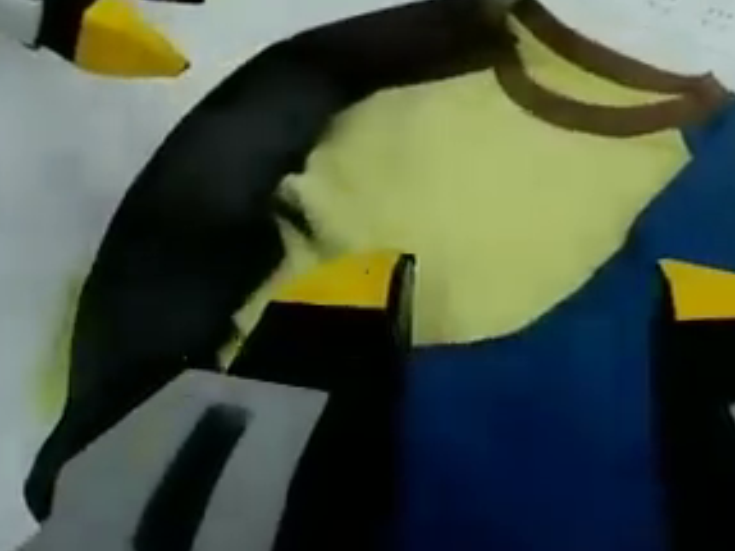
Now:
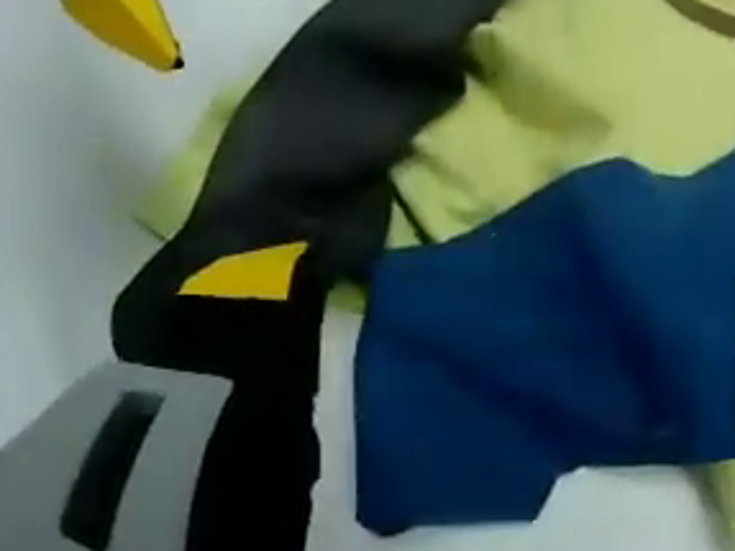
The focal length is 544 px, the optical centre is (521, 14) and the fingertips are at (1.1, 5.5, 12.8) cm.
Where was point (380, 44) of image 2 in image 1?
[184, 224]
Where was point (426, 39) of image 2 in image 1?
[228, 213]
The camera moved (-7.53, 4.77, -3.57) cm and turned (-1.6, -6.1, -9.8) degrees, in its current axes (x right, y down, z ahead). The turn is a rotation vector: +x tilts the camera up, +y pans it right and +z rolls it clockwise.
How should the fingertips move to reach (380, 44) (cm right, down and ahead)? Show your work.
Match in image 1: (184, 224)
Lens distortion: too large to triangulate
Depth ≈ 25.4 cm
Right of the camera ≈ -6.8 cm
Down from the camera ≈ 1.5 cm
Offset = (right, down, depth) - fingertips = (-6.8, 1.5, 25.4) - (1.1, 5.5, 12.8) = (-7.9, -4.0, 12.6) cm
Between the fingers? no
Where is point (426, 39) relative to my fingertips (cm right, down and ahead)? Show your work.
Match in image 1: (228, 213)
Lens distortion: too large to triangulate
Depth ≈ 26.0 cm
Right of the camera = (x - centre x) × depth / focal length = (426 - 521) × 26.0 / 544 = -4.5 cm
Down from the camera = (y - centre y) × depth / focal length = (39 - 14) × 26.0 / 544 = 1.2 cm
Offset = (right, down, depth) - fingertips = (-4.5, 1.2, 26.0) - (1.1, 5.5, 12.8) = (-5.6, -4.3, 13.2) cm
Between the fingers? no
